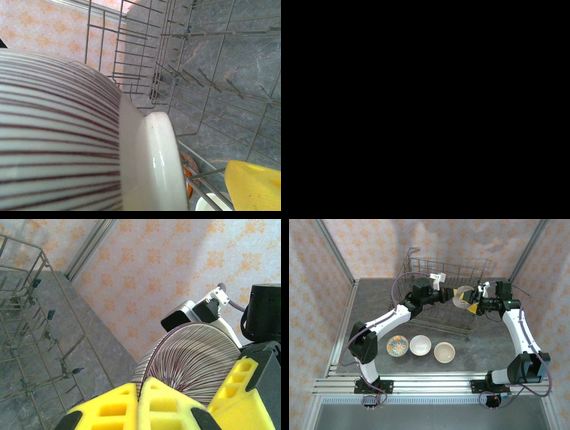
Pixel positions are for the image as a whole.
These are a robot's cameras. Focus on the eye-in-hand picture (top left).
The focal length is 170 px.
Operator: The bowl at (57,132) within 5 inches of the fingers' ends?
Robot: Yes
